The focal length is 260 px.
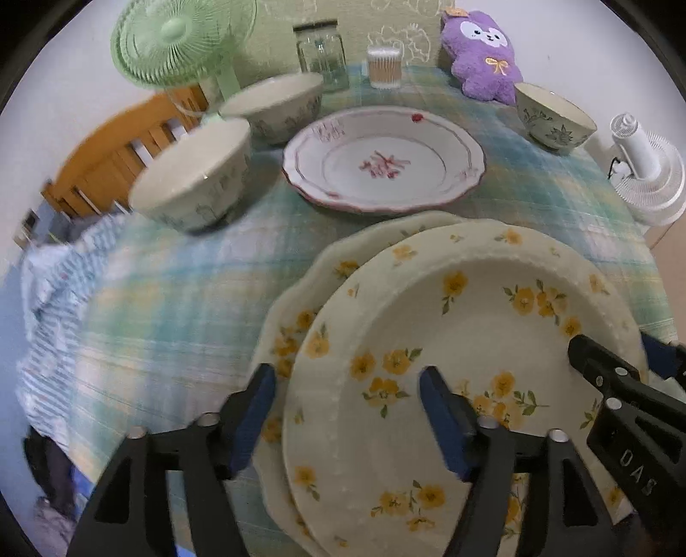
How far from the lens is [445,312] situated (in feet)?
0.42

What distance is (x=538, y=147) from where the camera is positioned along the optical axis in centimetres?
23.5

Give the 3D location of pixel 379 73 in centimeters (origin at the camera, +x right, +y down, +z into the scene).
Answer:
(5.4, -36.4, 30.7)

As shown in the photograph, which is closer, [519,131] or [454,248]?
[454,248]

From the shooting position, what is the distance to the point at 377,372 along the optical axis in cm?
12.1

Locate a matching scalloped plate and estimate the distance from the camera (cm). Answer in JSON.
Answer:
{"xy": [300, 309], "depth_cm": 13.7}

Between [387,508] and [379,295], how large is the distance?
0.10 metres

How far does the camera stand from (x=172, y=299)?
0.20m

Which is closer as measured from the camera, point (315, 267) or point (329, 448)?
point (329, 448)

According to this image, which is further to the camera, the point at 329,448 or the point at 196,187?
the point at 196,187

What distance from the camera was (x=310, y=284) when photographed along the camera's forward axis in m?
0.14

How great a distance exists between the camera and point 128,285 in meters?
0.21

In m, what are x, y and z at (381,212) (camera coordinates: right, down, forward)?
(0.023, -0.055, 0.162)

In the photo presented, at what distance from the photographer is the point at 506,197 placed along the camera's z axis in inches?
7.78

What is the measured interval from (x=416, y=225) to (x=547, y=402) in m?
0.13

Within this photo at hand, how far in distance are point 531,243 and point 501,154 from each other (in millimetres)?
185

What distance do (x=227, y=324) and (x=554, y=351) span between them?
0.21m

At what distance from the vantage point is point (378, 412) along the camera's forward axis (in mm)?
118
